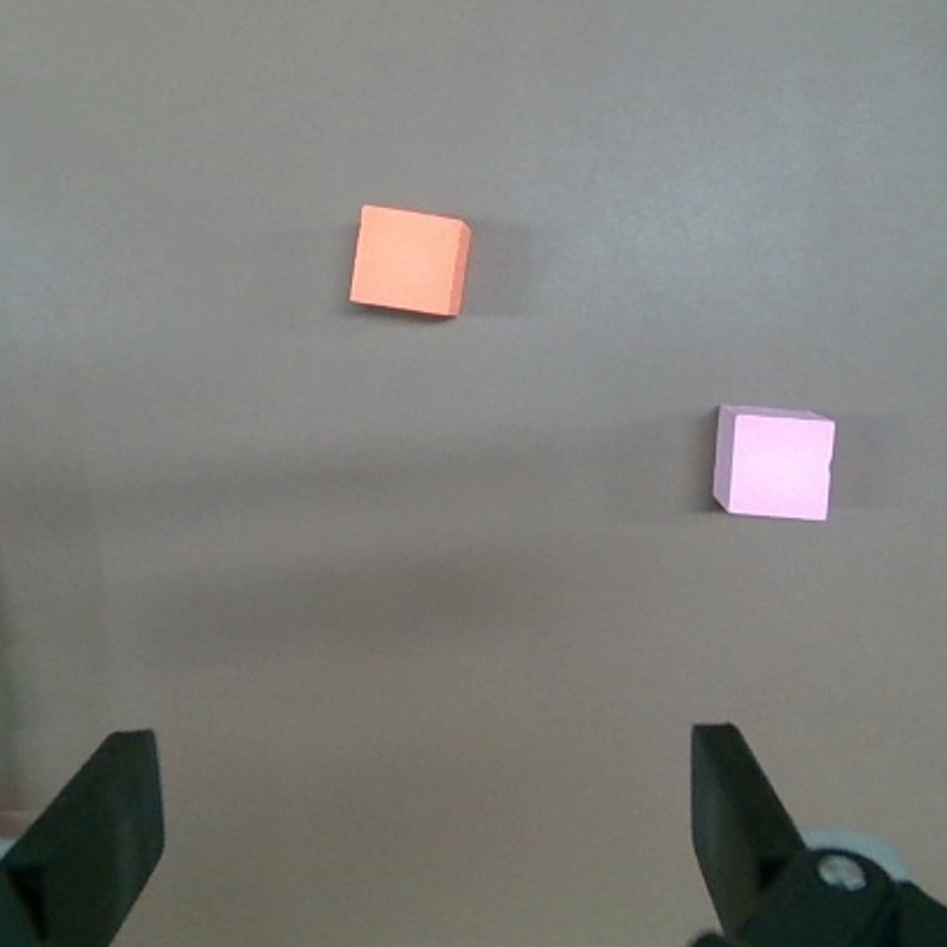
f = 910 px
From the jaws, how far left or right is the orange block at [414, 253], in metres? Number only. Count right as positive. -0.031
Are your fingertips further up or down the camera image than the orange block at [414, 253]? down
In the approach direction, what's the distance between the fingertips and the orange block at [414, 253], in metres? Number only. 0.403
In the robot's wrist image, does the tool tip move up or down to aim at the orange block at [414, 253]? up
